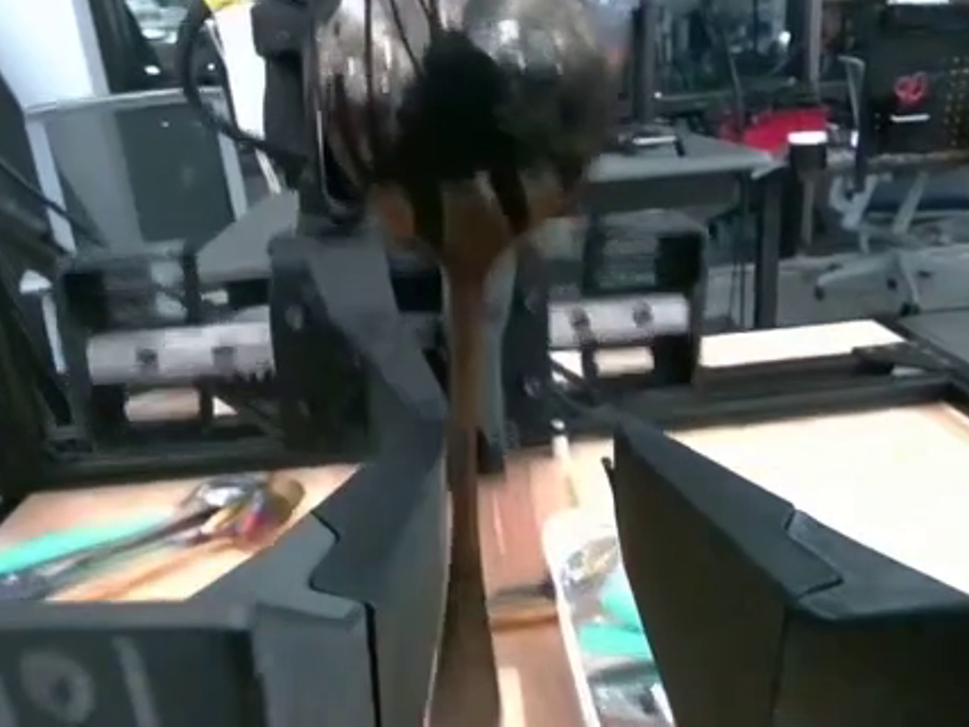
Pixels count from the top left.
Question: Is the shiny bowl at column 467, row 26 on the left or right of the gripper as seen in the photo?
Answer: Left

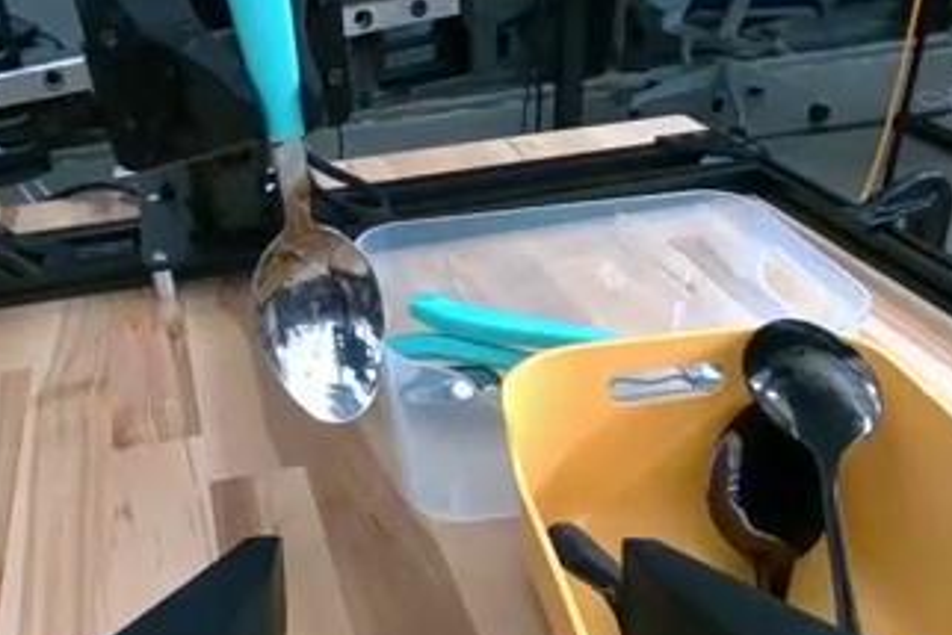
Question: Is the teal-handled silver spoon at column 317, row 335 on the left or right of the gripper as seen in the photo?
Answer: Left

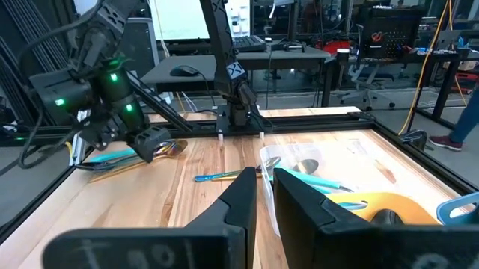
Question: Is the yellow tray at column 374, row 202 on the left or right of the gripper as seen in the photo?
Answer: Right

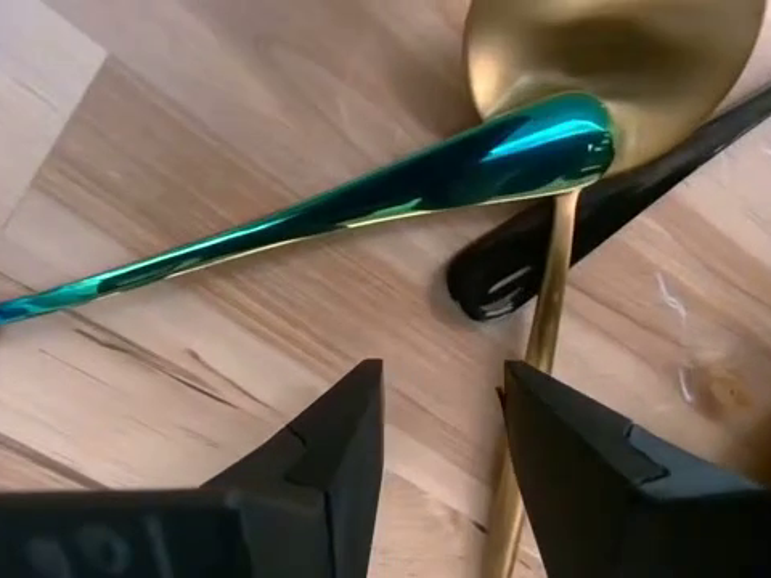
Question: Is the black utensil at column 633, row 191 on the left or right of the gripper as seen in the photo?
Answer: Right

